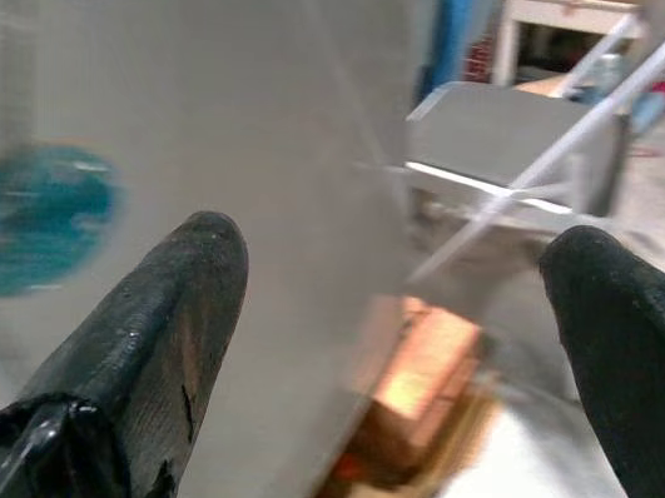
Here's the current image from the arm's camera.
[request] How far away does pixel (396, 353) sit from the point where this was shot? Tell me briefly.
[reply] The depth is 0.758 m.
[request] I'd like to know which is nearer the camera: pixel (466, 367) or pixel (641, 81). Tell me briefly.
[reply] Pixel (641, 81), it seems.
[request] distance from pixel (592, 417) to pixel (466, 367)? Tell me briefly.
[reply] Straight line: 0.765 m.
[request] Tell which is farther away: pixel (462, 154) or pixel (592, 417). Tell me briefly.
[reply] Pixel (462, 154) sits farther back.
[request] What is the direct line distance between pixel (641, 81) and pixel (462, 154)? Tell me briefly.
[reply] 0.294 m
